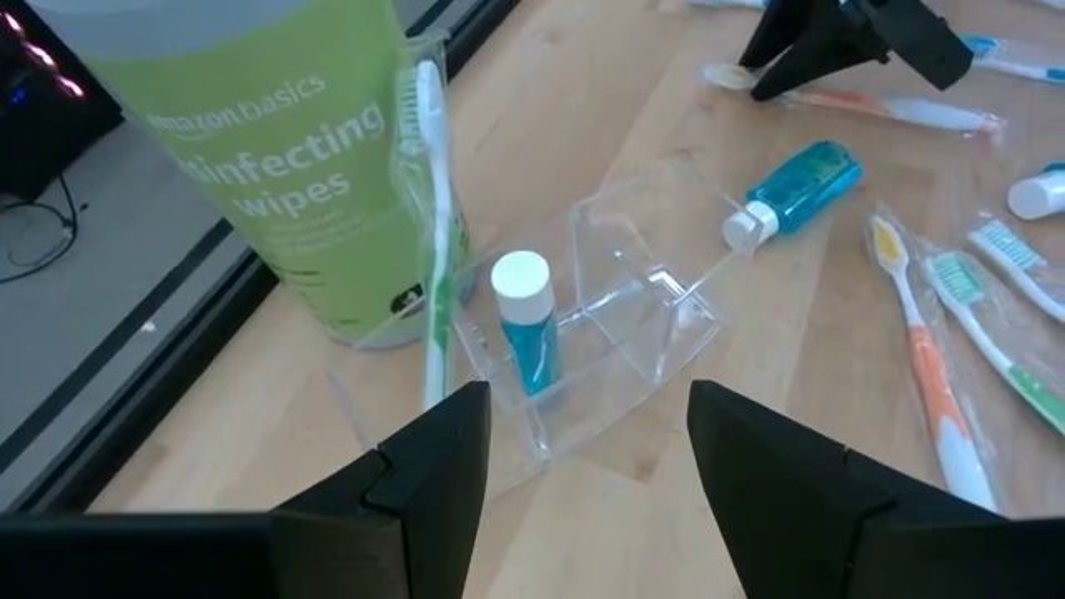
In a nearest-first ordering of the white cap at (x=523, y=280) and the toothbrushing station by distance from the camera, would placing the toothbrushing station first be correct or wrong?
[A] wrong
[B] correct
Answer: A
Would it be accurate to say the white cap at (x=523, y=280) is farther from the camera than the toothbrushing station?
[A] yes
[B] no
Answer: B
